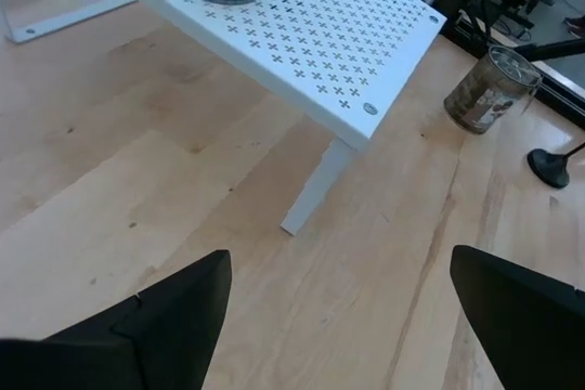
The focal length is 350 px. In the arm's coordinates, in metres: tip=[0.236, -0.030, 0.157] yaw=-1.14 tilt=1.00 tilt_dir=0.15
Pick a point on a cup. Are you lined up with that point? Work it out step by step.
Cup: at (490, 89)
Spot straight below the gripper: (225, 354)
Gap right in the image ~ 0.281 m
Gap up in the image ~ 0.319 m
Image right, in the arm's axes = (cos(yaw), sin(yaw)) = (cos(-1.14), sin(-1.14)) = (0.418, -0.909)
Image up, in the arm's axes = (-sin(yaw), cos(yaw)) = (0.909, 0.418)
Move = gap right * image right + gap up * image up = 0.281 * (0.418, -0.909) + 0.319 * (0.909, 0.418) = (0.407, -0.122) m
Target = tip + move = (0.236, -0.030) + (0.407, -0.122) = (0.643, -0.152) m
Distance to move = sqrt(0.407**2 + (-0.122)**2) = 0.425 m
Lined up (within 0.02 m)? 0.425 >= 0.02, so no
